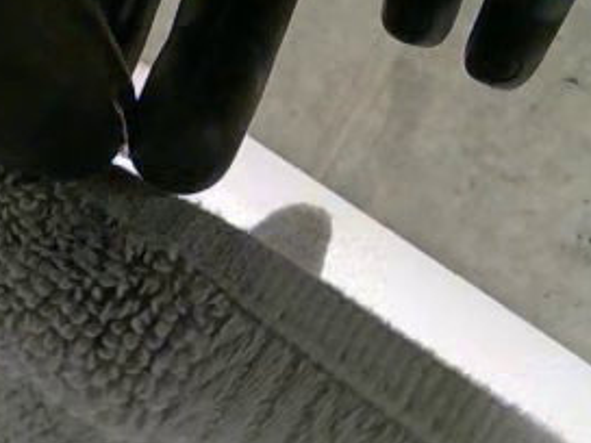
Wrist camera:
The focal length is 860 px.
Prompt: How far is the surface at (296, 146) from where the picture was taken? Answer in a sentence.
Response: Its depth is about 76.2 cm.

Prompt: the depth at the surface at (329, 87)? Tell me briefly.
Response: Roughly 74.5 cm from the viewpoint.

Prompt: Depth estimate for the surface at (481, 105), please. Answer in a sentence.
Response: It's roughly 69.3 cm from the lens.

